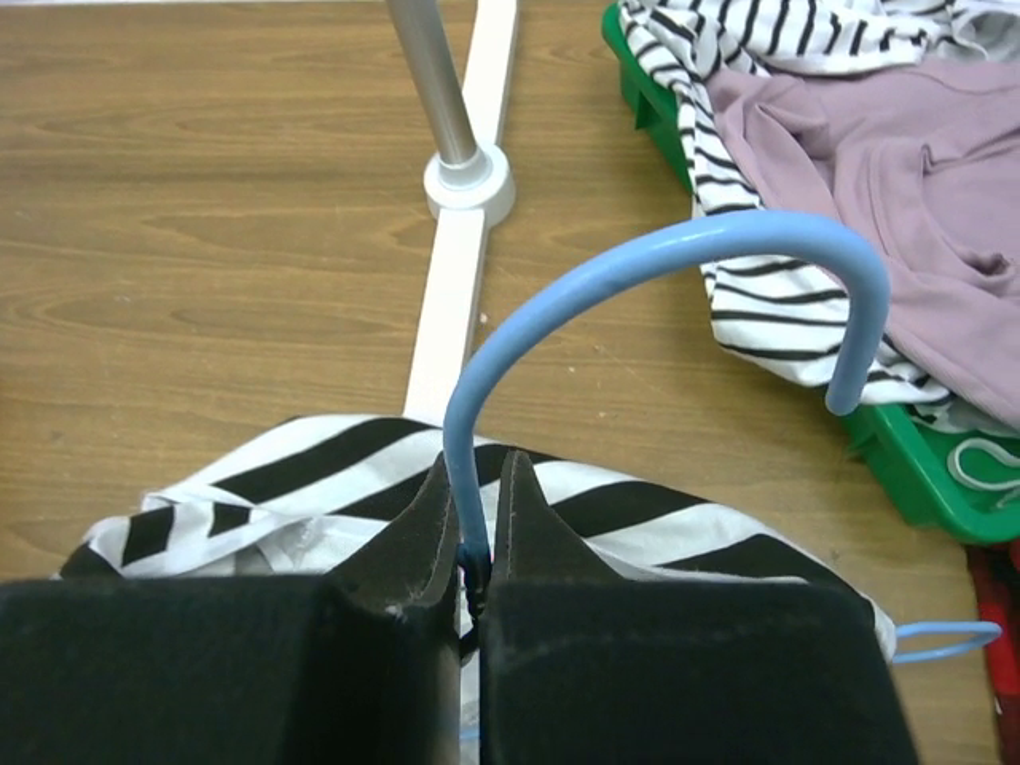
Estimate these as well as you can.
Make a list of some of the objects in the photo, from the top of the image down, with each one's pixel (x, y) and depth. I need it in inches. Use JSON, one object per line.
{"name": "pink garment", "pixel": [921, 161], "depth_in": 13.2}
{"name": "white metal rack", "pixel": [469, 180], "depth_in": 15.4}
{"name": "black white striped garment", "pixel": [788, 317], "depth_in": 11.5}
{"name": "green plastic basket", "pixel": [907, 459], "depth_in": 10.8}
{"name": "black white striped garment", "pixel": [303, 494], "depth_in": 13.2}

